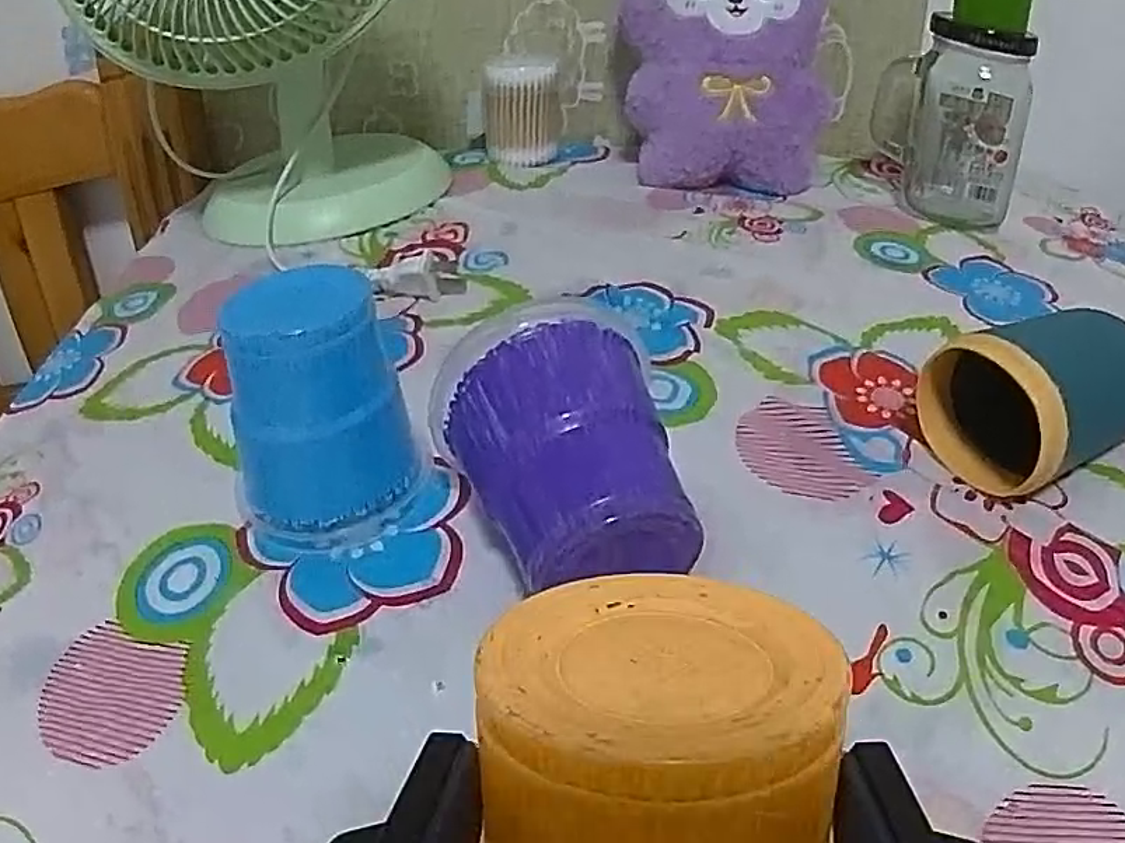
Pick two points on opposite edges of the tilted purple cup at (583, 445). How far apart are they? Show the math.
Physical size ≈ 6.1 cm
Edges: (467, 483), (660, 421)
Size in the image = sqrt((660 - 467)^2 + (483 - 421)^2) = 203 px
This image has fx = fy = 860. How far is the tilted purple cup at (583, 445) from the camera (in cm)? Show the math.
Depth = focal length * physical size / size in the image = 860 * 6.1 / 203 = 25.8 cm
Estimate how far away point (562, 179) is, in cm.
55.4
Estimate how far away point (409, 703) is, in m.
0.239
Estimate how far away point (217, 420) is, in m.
0.339
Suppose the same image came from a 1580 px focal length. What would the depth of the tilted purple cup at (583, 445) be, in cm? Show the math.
Depth = focal length * physical size / size in the image = 1580 * 6.1 / 203 = 47.5 cm
